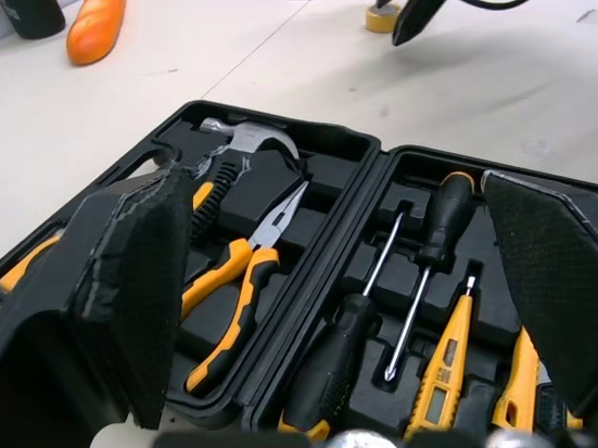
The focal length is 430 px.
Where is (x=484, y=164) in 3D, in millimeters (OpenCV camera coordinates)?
(129, -41, 290)

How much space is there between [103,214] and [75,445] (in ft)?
0.11

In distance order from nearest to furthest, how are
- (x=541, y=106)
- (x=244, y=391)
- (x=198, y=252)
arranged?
(x=244, y=391), (x=198, y=252), (x=541, y=106)

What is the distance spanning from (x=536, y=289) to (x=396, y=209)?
0.21 meters

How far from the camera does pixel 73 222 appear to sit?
0.216 feet

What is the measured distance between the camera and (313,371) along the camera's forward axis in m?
0.21

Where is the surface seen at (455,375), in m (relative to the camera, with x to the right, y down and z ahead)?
(0.077, 0.075, 0.206)

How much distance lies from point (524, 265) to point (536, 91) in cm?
40.2

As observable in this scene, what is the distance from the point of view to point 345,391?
0.675 ft

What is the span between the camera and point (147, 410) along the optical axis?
7.0cm

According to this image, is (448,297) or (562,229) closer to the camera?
(562,229)

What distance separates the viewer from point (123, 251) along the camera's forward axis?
0.06 metres

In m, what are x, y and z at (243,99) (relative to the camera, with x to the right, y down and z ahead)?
(-0.059, -0.134, 0.456)

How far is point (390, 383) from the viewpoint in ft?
0.69

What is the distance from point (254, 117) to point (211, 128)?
0.132 feet

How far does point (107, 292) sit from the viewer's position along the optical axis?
0.192ft

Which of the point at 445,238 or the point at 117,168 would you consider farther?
the point at 117,168

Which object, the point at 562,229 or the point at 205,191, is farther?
the point at 205,191

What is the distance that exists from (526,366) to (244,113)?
0.935 ft

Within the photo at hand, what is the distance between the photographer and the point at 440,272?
0.815 feet

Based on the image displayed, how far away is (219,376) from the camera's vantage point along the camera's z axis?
0.710ft

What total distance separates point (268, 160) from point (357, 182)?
7.7 cm

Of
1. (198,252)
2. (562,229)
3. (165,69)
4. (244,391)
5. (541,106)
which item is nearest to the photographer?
(562,229)
